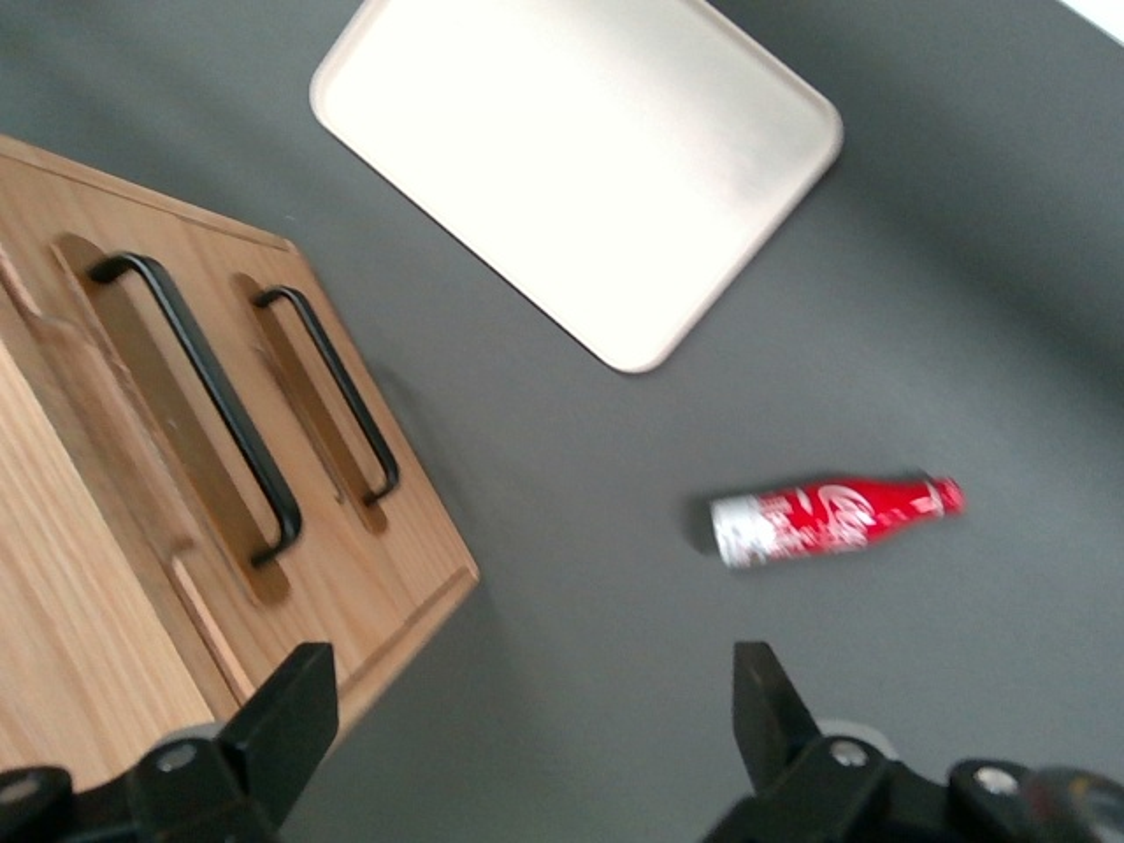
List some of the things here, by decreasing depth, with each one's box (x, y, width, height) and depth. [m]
white tray: [311, 0, 530, 372]; 0.554 m
red soda bottle: [711, 478, 253, 89]; 0.521 m
wooden cabinet: [0, 139, 478, 648]; 0.271 m

